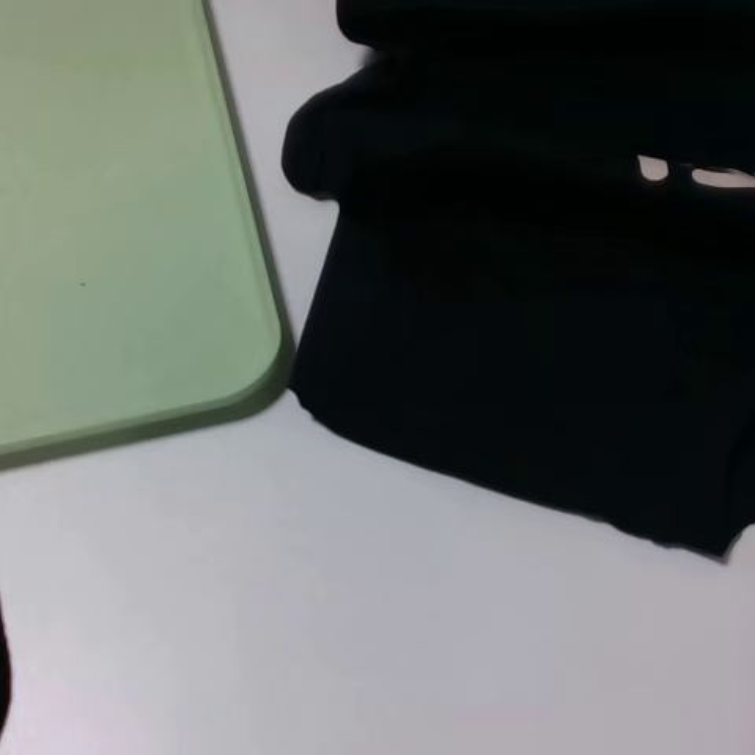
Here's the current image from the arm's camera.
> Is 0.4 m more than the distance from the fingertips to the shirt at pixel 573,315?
yes
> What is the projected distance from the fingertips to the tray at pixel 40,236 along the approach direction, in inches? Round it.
Something like 13 in.
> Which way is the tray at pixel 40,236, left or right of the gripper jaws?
It's left for the tray at pixel 40,236.
